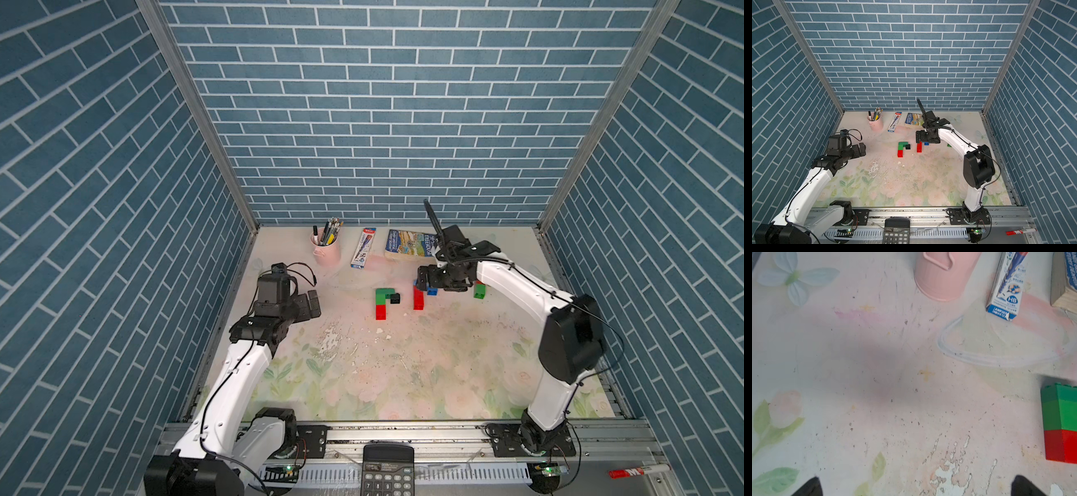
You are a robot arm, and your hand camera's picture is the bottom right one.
How much distance separates the camera from point (1017,322)?
Answer:
about 33.8 centimetres
From the camera, how far is point (940,256)?
Answer:
about 25.6 centimetres
Check if point (1002,330) is closer to camera than point (965,264).
Answer:
nope
Compare the depth of point (1019,436) and point (1042,260); which is closer to the camera?
Answer:
point (1019,436)
What distance is point (1055,438) from the camera at?
Answer:
about 26.6 centimetres
For the log: distance between point (1002,330) and point (965,264)?
Answer:
about 12.6 centimetres
